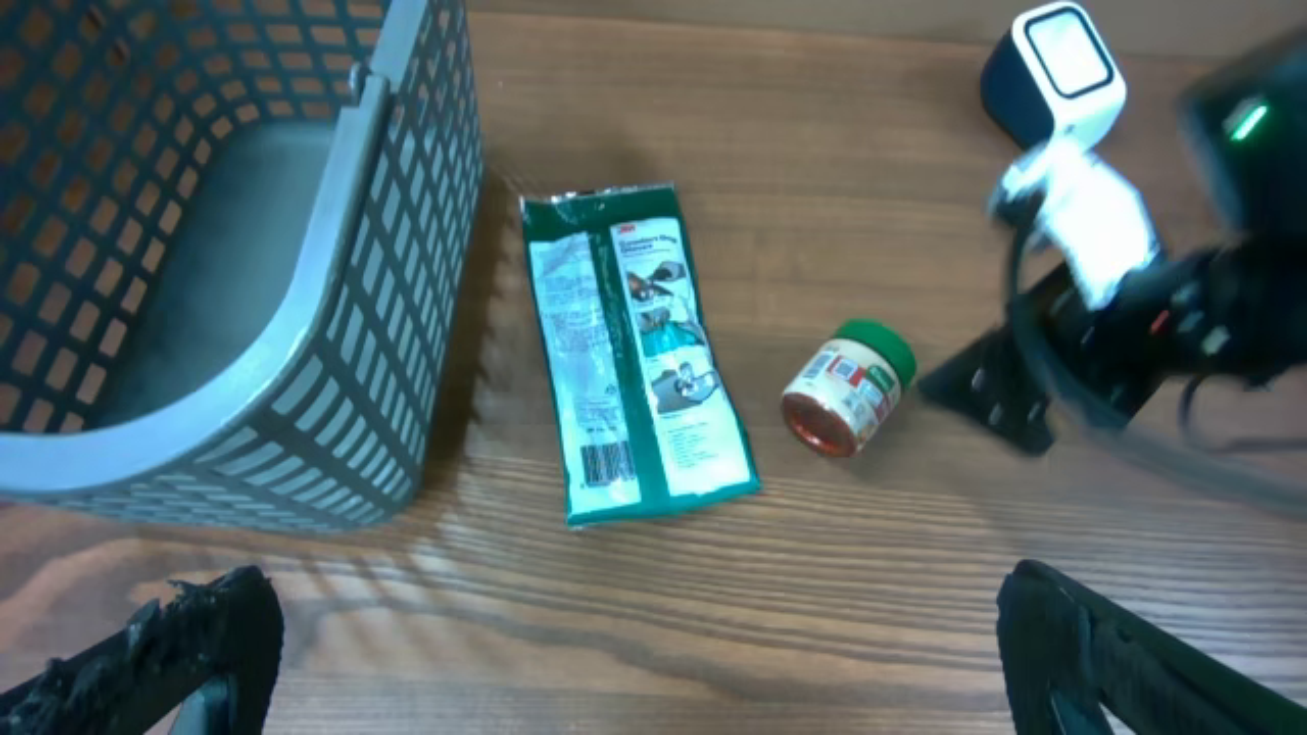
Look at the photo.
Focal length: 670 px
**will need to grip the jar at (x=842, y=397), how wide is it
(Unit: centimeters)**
It measures about 6.4cm.

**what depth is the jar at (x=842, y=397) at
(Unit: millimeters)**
Close to 443mm.

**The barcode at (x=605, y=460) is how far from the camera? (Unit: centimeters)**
It's roughly 47.2cm from the lens.

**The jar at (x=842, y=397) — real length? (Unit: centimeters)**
Somewhere around 10.0cm.

